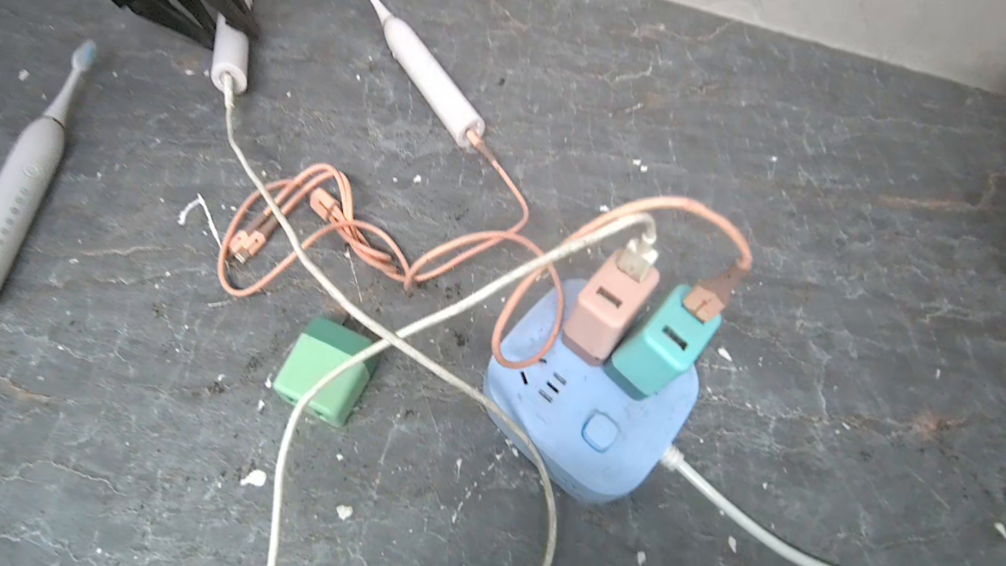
Operator: For a two-finger grasp, how wide is the charging plug located at (614,296)?
Robot: 1.0 inches
Operator: In this picture, how far from the camera is the charging plug located at (614,296)?
Robot: 9.0 inches
Operator: Estimate the physical length of the charging plug located at (614,296) from the picture.
Robot: 2.4 inches
Operator: How far off is the teal USB plug located at (662,347) from the green adapter located at (328,341)?
Robot: 6.7 inches
